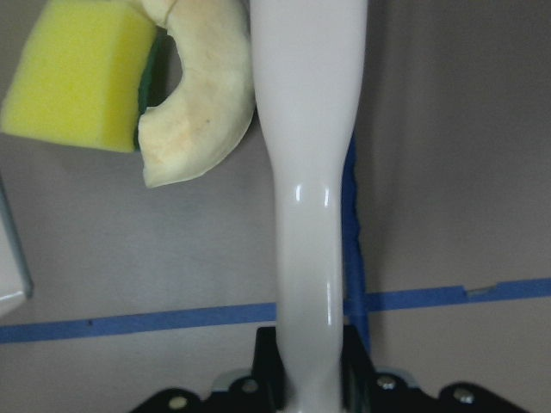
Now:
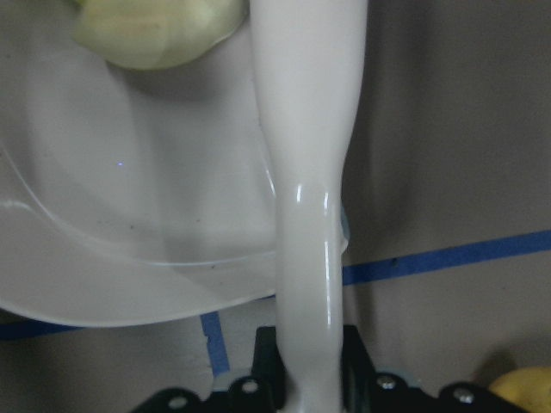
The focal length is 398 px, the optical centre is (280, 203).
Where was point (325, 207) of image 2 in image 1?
moved
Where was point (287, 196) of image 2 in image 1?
moved
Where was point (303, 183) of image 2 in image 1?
moved
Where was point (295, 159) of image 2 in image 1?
moved
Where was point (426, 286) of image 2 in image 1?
[115, 343]
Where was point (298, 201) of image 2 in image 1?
moved
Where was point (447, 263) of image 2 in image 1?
[133, 325]
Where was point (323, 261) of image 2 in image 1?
moved
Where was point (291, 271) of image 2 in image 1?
moved
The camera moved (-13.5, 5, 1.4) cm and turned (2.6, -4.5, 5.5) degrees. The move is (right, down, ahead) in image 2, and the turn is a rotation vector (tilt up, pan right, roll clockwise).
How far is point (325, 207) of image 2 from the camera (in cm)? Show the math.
Match in image 1: it moved, so can't triangulate
Depth ~ 13.4 cm
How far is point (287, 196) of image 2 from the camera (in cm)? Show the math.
Match in image 1: it moved, so can't triangulate
Depth ~ 13.6 cm
